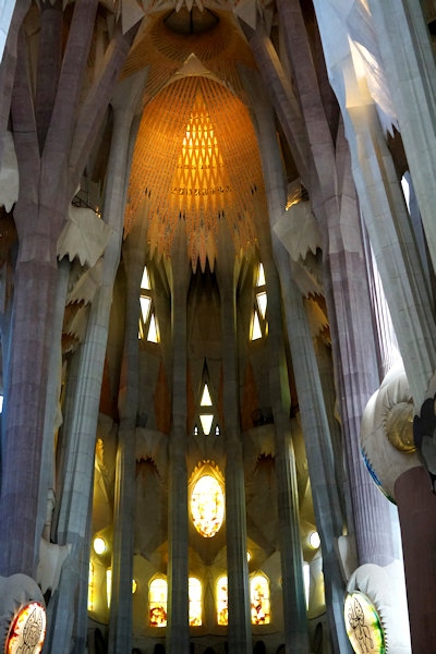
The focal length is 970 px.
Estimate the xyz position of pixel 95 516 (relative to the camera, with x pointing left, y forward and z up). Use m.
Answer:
(3.13, 24.78, -4.83)

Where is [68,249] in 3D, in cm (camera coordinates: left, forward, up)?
(289, 1870, 150)

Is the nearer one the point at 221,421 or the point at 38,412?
the point at 38,412

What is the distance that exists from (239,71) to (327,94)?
4.77 m

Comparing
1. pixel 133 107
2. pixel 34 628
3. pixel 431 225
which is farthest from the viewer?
pixel 133 107

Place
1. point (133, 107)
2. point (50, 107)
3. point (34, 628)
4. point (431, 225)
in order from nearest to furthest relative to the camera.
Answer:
point (431, 225) < point (34, 628) < point (50, 107) < point (133, 107)

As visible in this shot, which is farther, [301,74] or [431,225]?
[301,74]

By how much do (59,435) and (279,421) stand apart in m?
7.37

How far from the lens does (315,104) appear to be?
62.9 feet

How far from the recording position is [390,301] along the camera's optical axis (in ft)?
38.4

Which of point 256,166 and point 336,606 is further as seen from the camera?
point 256,166

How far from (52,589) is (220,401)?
11.6m

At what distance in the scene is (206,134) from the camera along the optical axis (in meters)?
26.7

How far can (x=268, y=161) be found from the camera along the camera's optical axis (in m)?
22.2

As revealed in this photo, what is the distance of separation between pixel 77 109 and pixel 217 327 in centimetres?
1020

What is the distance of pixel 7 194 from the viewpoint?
16609mm

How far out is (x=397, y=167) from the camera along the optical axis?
41.9 feet

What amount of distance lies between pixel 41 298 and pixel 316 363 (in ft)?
20.0

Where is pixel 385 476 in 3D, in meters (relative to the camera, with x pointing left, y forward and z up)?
(-2.15, 12.45, -1.92)

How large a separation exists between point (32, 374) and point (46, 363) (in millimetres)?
437

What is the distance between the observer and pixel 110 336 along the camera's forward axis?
2680cm

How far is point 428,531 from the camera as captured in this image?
1138cm

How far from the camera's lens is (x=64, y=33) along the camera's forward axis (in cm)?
2170
